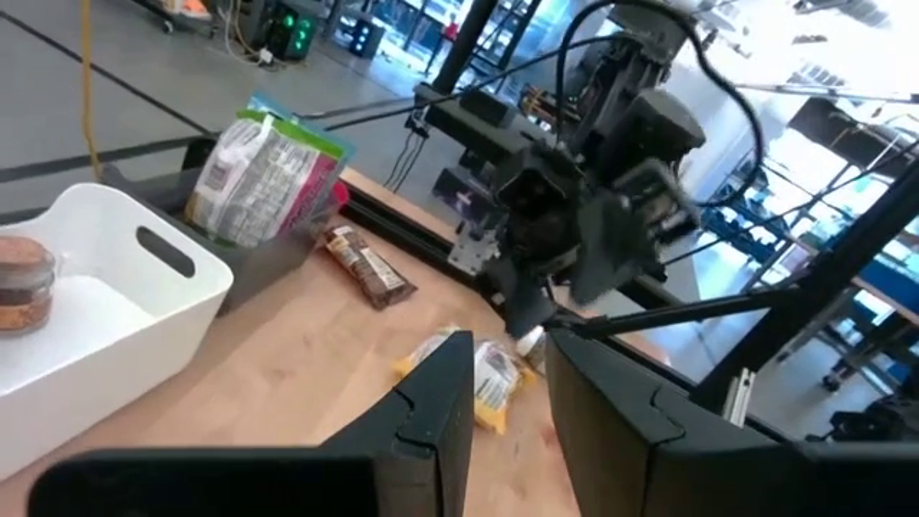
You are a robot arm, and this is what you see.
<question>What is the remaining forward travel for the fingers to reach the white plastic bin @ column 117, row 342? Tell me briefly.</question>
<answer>The white plastic bin @ column 117, row 342: 4.7 in.</answer>
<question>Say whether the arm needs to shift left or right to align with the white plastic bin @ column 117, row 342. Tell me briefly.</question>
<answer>Left!</answer>
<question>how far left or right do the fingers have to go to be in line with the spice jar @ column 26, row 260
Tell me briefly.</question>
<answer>Around 11.0 in to the left.</answer>
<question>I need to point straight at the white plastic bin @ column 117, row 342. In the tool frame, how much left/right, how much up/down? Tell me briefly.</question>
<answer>Shift 7.7 in to the left and 2.7 in down.</answer>
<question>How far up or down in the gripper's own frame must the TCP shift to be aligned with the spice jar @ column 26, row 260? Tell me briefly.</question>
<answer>It's 1.6 in down in the gripper's frame.</answer>
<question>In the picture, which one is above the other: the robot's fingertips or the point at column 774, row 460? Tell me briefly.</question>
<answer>The robot's fingertips appear above the point at column 774, row 460 in the picture.</answer>
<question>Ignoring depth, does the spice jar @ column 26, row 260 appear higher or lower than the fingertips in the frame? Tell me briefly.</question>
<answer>In the frame, the spice jar @ column 26, row 260 appears higher than the fingertips.</answer>
